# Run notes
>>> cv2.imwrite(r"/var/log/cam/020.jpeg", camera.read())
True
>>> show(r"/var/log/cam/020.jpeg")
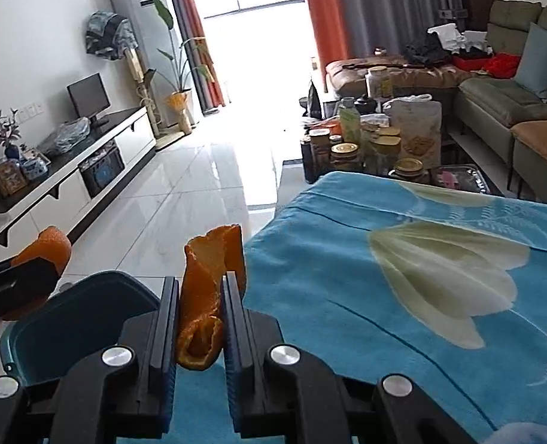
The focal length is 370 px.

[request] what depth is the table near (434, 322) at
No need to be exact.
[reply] 0.25m
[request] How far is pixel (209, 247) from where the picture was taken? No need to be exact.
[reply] 0.13m
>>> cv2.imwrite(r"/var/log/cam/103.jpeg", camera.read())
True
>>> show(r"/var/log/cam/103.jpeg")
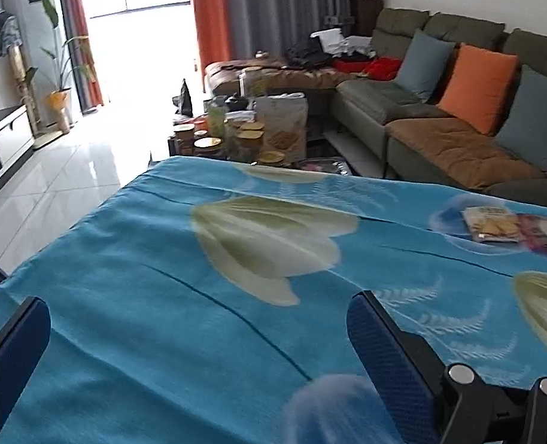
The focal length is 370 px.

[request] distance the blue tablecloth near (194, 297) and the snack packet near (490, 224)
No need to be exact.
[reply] 0.30m
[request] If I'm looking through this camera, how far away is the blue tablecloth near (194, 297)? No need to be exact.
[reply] 0.27m
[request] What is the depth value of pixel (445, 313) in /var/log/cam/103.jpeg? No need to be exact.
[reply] 0.25m
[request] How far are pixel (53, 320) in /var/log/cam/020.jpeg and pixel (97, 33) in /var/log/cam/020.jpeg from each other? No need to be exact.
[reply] 2.90m
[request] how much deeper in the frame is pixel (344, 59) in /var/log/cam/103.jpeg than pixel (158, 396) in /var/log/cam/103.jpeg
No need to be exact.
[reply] 2.34m
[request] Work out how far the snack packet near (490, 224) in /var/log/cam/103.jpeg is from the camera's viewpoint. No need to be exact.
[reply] 0.33m
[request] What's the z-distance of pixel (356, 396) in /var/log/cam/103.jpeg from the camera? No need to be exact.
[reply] 0.20m
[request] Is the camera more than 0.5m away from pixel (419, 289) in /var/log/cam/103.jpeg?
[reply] no
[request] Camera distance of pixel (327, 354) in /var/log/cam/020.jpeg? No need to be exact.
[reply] 0.24m
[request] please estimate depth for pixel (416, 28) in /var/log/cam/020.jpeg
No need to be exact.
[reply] 3.03m
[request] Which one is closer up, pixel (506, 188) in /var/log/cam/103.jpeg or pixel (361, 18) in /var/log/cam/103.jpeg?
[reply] pixel (506, 188) in /var/log/cam/103.jpeg
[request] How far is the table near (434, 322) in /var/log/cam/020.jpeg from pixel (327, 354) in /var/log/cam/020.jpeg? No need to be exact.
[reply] 0.08m
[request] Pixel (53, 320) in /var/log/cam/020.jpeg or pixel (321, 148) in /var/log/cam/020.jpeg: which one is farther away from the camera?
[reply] pixel (321, 148) in /var/log/cam/020.jpeg
